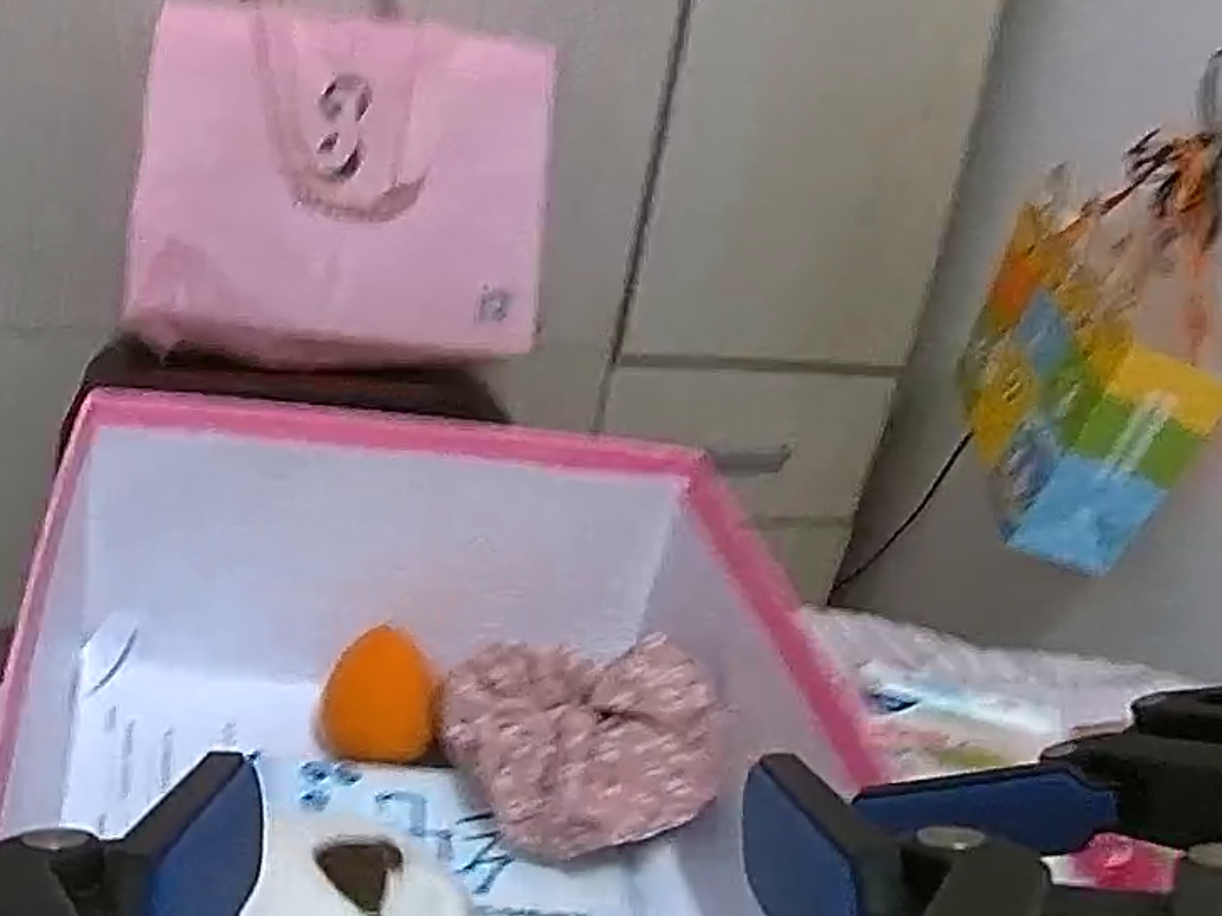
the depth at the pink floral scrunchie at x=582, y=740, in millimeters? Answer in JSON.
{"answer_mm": 362}
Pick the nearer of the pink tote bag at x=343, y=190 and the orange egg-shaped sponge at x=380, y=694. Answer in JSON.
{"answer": "orange egg-shaped sponge"}
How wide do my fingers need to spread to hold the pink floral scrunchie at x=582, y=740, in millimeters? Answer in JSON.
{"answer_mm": 84}
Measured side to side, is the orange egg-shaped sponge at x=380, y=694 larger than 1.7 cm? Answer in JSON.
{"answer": true}
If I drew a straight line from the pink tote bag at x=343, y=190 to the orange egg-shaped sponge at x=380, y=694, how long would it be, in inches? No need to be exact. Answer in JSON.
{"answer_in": 25}
